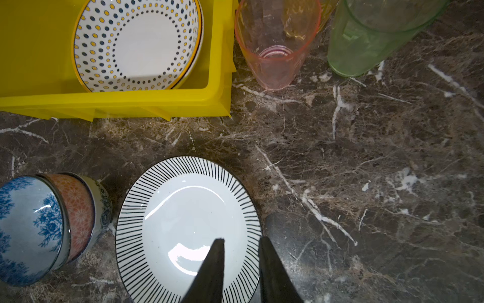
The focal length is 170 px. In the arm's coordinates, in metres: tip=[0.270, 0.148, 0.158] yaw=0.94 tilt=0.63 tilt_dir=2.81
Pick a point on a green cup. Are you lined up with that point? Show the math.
Green cup: at (367, 39)
Spot straight below the gripper: (262, 203)
Gap right in the picture ≈ 0.107 m
Gap up in the picture ≈ 0.152 m
Picture right, in the arm's axes = (cos(yaw), sin(yaw)) = (cos(0.94), sin(0.94)) = (0.590, 0.808)
Picture up, in the arm's axes = (-sin(yaw), cos(yaw)) = (-0.808, 0.590)
Move = gap right · picture right + gap up · picture up = 0.107 · (0.590, 0.808) + 0.152 · (-0.808, 0.590) = (-0.060, 0.176) m
Goal = tip + move = (0.270, 0.148) + (-0.060, 0.176) = (0.210, 0.324) m
Distance to move = √((-0.060)² + 0.176²) = 0.186 m
Lined up (within 0.02 m)? 0.186 ≥ 0.02, so no
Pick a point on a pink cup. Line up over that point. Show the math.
Pink cup: at (275, 44)
Spot straight below the gripper: (262, 203)
Gap right in the picture ≈ 0.024 m
Gap up in the picture ≈ 0.216 m
Picture right, in the arm's axes = (cos(yaw), sin(yaw)) = (cos(0.94), sin(0.94)) = (0.590, 0.808)
Picture up, in the arm's axes = (-sin(yaw), cos(yaw)) = (-0.808, 0.590)
Move = gap right · picture right + gap up · picture up = 0.024 · (0.590, 0.808) + 0.216 · (-0.808, 0.590) = (-0.160, 0.147) m
Goal = tip + move = (0.270, 0.148) + (-0.160, 0.147) = (0.110, 0.295) m
Distance to move = √((-0.160)² + 0.147²) = 0.217 m
Lined up before moving (within 0.02 m)? 0.217 ≥ 0.02, so no
